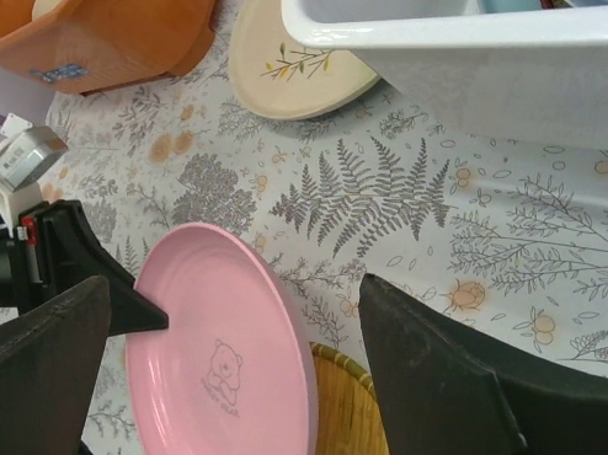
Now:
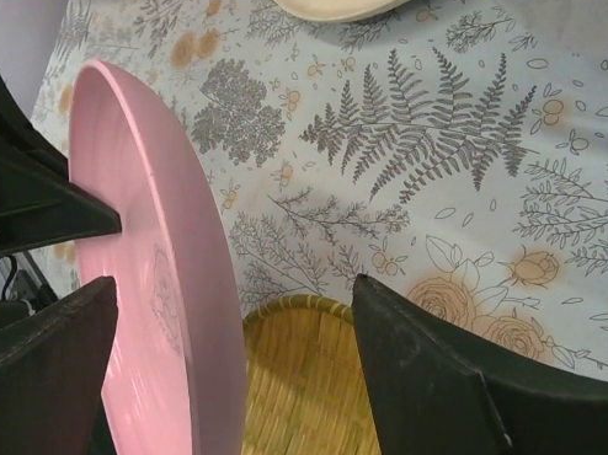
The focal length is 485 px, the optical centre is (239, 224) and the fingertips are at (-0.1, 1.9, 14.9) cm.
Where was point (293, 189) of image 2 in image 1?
[267, 256]
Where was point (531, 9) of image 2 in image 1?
[437, 106]
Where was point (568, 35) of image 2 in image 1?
[465, 123]
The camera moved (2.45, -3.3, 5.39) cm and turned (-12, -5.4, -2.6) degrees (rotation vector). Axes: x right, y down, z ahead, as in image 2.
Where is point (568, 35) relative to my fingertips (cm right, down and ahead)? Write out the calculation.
Same point in image 1: (465, 123)
Lens distortion: small, but the point shifts too little to triangulate reliably
Depth by eye ≈ 20.7 cm
Right of the camera ≈ 14.2 cm
Down from the camera ≈ -8.2 cm
From the fingertips = (right, down, depth) - fingertips = (14.2, -8.2, 20.7) - (-0.1, 1.9, 14.9) = (14.3, -10.1, 5.8) cm
Is that point where the fingertips would close? no
